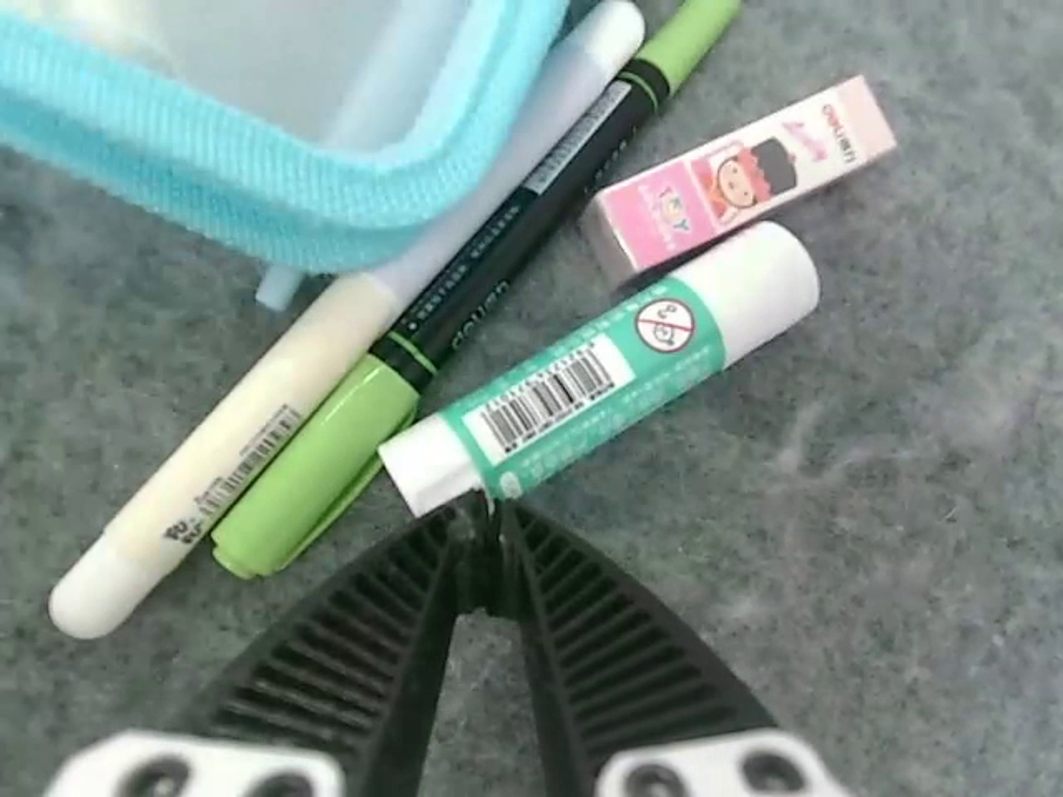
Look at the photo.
<question>What would you say the width of the pink eraser is (mm)? Roughly is fine.</question>
<answer>16 mm</answer>
